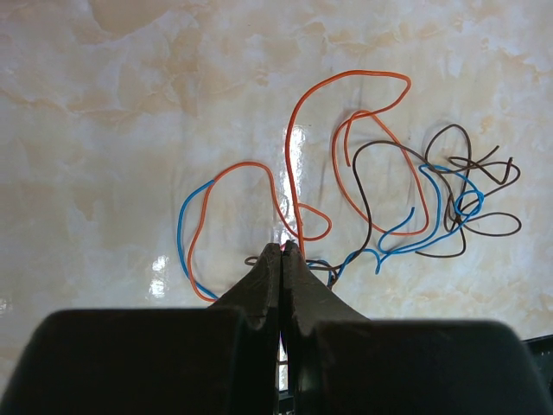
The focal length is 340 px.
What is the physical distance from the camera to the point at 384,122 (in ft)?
0.75

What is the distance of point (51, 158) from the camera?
16.7 centimetres

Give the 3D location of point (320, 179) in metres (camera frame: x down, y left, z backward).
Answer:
(-0.019, -0.026, -0.222)

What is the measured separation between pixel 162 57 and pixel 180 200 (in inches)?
3.00

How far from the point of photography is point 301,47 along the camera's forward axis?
0.649 feet

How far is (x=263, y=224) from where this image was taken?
0.21 meters

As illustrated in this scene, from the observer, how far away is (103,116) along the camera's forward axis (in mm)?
170

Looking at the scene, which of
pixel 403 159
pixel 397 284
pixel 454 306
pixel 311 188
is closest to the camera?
pixel 311 188

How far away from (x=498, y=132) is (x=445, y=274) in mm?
123

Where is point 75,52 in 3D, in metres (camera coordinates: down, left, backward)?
(-0.075, 0.099, -0.160)

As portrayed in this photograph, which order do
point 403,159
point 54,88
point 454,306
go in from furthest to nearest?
1. point 454,306
2. point 403,159
3. point 54,88

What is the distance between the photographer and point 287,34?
193 mm

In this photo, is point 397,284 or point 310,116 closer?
point 310,116

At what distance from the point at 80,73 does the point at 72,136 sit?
0.03 meters

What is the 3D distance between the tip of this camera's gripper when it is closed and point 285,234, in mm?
73

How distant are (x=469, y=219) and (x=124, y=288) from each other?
264 mm

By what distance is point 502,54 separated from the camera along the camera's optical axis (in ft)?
0.83

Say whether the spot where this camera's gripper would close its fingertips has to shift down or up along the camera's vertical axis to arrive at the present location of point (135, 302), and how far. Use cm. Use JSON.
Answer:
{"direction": "down", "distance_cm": 3.6}

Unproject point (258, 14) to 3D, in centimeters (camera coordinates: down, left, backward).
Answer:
(-10.7, 1.2, -18.5)

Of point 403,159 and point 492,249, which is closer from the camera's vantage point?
point 403,159

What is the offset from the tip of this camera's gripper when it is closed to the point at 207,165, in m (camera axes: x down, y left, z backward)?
(-0.044, 0.043, -0.045)

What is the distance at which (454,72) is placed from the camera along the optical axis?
0.24 m

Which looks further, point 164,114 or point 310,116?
point 310,116

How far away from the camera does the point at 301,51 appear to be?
0.650 ft

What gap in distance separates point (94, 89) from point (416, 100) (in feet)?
0.66

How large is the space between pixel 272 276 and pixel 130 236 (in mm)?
119

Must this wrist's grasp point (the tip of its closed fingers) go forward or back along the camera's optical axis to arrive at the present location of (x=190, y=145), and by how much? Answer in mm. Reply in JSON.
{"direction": "forward", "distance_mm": 39}
